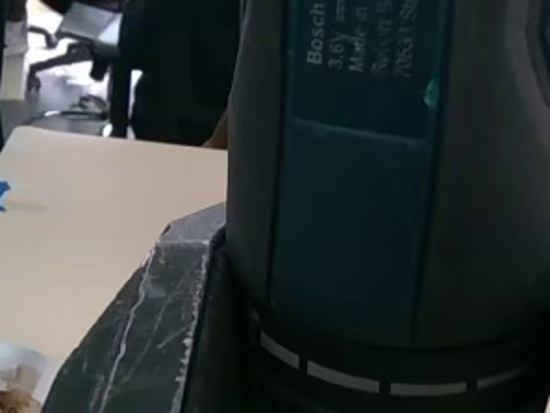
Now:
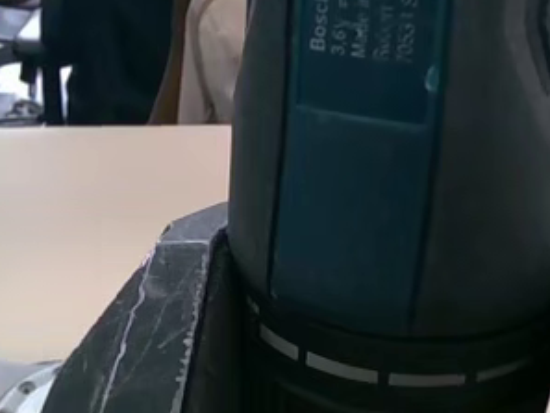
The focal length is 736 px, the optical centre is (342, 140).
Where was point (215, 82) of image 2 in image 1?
hidden
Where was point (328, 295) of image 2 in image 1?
on the gripper
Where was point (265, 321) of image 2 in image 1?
on the gripper
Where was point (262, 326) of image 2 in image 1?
on the gripper
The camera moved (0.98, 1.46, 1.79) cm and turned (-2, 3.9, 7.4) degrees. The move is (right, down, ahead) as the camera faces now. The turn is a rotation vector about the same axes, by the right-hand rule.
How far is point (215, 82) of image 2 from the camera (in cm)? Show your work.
Same point in image 1: hidden, so can't triangulate
Estimated depth ≈ 82.0 cm
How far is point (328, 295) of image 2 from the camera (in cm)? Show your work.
Same point in image 1: it moves with the camera, so can't triangulate
Estimated depth ≈ 7.1 cm
